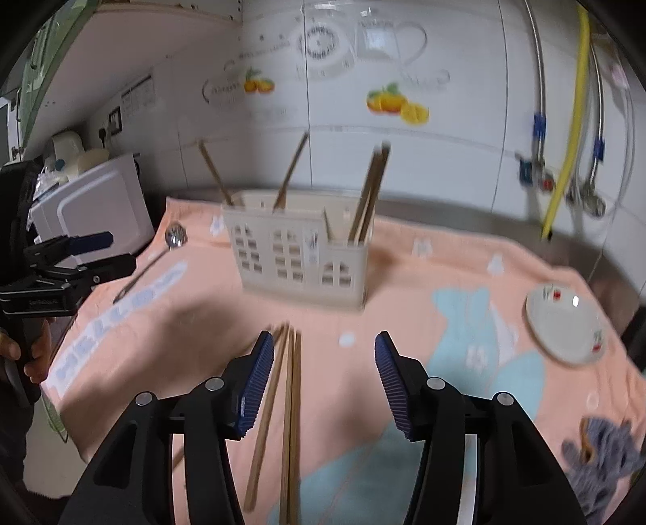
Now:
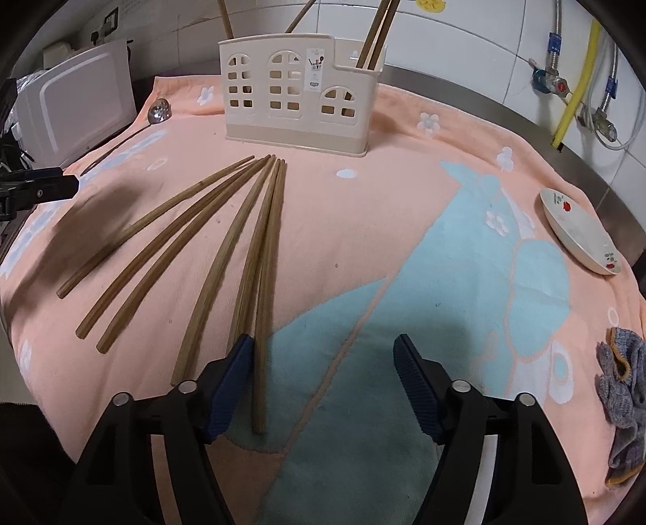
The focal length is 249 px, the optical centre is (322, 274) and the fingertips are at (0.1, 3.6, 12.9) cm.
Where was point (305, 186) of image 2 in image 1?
[317, 358]
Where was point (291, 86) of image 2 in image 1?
[293, 259]
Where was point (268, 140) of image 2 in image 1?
[280, 299]
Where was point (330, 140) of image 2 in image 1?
[332, 301]
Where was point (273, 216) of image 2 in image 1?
[295, 391]
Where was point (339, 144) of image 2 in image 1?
[340, 304]
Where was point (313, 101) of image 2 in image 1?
[314, 274]
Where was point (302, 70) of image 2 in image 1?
[301, 247]
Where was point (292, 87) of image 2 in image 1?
[294, 261]
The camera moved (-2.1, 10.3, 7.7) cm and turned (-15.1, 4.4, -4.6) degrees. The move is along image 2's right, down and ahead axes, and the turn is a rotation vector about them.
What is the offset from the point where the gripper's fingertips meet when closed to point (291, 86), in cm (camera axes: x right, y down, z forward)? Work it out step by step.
In image 1: (293, 259)
Lens distortion: too large to triangulate
Depth ~ 21.1 cm
Right of the camera ~ -3.4 cm
Down from the camera ~ -20.4 cm
From the fingertips = (right, down, depth) - fingertips = (-3.4, -20.4, 21.1) - (0.1, 3.6, 12.9) = (-3.5, -24.0, 8.2) cm
Between the fingers? no
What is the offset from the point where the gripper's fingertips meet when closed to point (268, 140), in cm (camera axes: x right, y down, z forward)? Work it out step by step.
In image 1: (280, 299)
Lens distortion: too large to triangulate
Depth ~ 27.1 cm
Right of the camera ~ -6.7 cm
Down from the camera ~ -16.6 cm
From the fingertips = (right, down, depth) - fingertips = (-6.7, -16.6, 27.1) - (0.1, 3.6, 12.9) = (-6.8, -20.2, 14.2) cm
Between the fingers? no
